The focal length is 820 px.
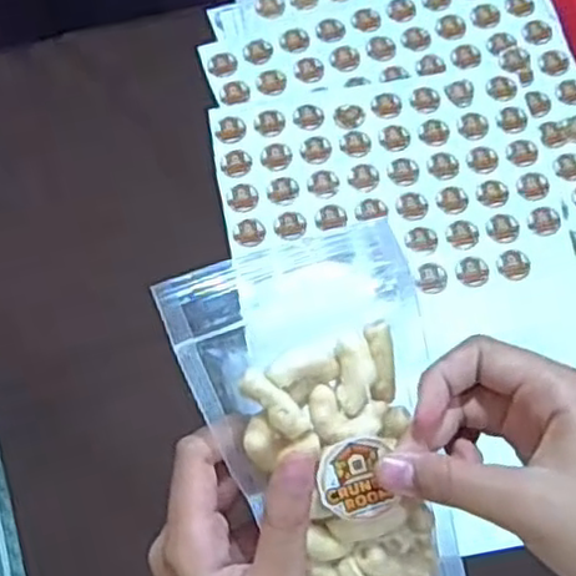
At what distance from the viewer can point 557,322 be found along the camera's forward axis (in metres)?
0.74

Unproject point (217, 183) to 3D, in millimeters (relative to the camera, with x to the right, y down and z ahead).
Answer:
(-67, -95, 817)

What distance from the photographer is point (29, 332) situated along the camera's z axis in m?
0.91

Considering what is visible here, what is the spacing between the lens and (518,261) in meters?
0.77

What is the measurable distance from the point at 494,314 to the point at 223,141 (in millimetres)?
312

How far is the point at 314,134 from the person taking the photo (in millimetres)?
841

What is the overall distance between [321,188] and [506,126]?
19.5cm

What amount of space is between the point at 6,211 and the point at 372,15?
43.2 centimetres

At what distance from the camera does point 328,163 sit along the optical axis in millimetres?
825

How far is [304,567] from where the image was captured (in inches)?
12.13

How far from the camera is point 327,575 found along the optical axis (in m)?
0.32

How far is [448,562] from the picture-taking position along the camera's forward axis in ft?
1.14

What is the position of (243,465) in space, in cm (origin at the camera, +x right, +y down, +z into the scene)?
(-1.7, 6.9, 31.3)

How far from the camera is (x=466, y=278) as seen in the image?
76.4cm

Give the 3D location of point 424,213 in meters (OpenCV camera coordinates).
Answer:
(0.129, -0.066, 0.798)

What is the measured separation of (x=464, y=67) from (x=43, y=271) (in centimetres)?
49.0
